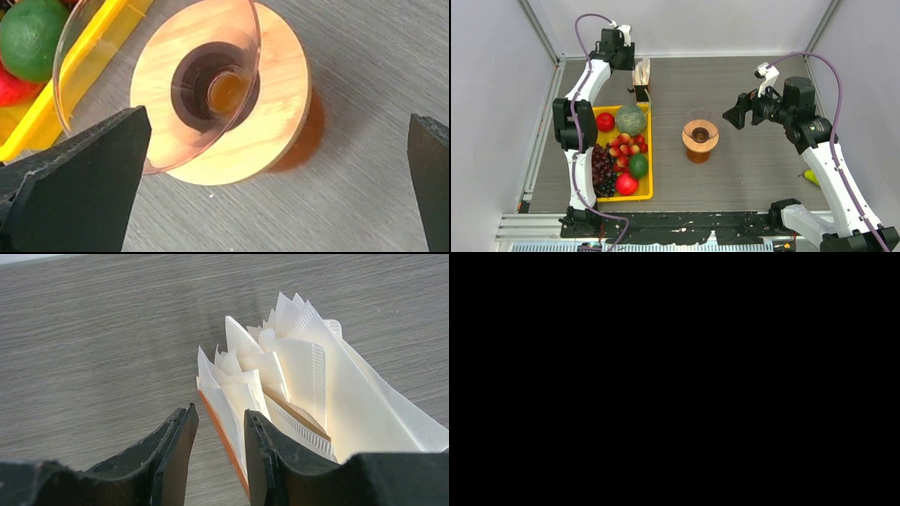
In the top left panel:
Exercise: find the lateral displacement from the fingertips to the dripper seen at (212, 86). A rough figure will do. 4cm left.
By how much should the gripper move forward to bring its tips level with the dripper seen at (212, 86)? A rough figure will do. 10cm.
